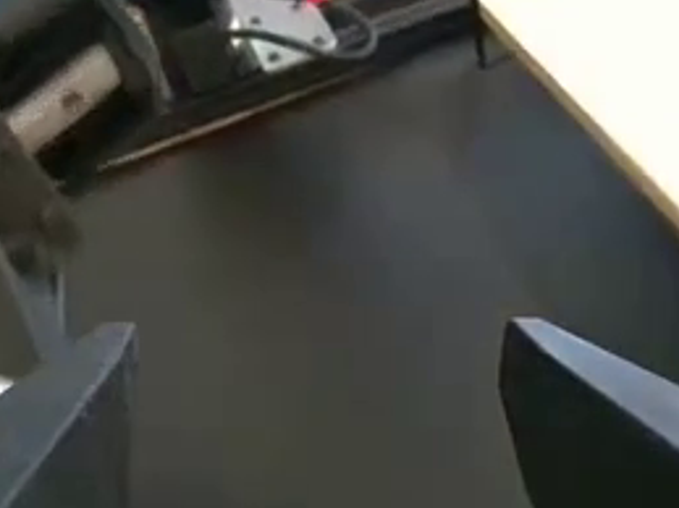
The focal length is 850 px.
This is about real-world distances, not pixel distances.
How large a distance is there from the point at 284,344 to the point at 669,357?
0.167m

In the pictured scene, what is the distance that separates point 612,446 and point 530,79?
1.471ft

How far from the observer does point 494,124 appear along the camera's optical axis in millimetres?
486

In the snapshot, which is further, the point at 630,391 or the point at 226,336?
the point at 226,336

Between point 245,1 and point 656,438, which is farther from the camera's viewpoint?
point 245,1

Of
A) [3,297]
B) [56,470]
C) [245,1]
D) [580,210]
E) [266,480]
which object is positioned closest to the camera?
[56,470]

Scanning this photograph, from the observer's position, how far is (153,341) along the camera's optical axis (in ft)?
1.395

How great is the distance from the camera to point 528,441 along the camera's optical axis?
0.102 meters

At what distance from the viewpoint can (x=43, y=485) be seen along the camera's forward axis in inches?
2.66

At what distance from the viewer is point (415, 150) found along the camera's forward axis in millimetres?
487

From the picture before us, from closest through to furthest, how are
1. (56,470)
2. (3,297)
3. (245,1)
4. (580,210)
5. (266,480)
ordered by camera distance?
(56,470), (3,297), (266,480), (580,210), (245,1)

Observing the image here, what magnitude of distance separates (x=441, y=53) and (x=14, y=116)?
15.20 inches

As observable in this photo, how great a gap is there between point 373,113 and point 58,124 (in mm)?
325

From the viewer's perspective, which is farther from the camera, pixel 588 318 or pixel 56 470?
pixel 588 318

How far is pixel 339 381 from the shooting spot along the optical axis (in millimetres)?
385

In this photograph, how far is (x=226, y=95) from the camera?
54.3 centimetres

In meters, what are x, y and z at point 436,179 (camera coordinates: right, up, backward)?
(0.051, 0.041, -0.465)

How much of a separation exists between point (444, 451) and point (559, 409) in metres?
0.265

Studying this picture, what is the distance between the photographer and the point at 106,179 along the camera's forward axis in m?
0.535

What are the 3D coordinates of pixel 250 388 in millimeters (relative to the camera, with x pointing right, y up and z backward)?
(-42, -62, -392)

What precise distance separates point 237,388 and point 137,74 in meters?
0.204

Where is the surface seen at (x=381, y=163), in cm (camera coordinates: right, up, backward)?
(2.2, 5.1, -48.4)

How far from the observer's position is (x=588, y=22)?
17.74 inches
